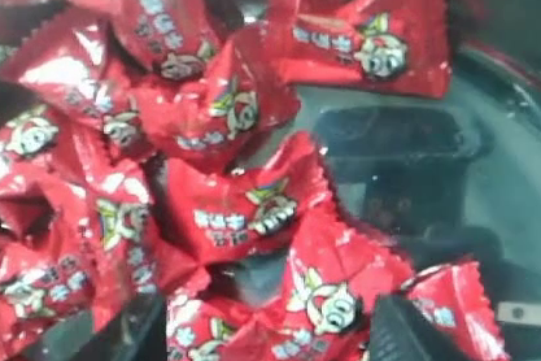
TCP advance needed to reach the candy at [322, 305]: 2 centimeters
the candy at [322, 305] left or right of hand: right
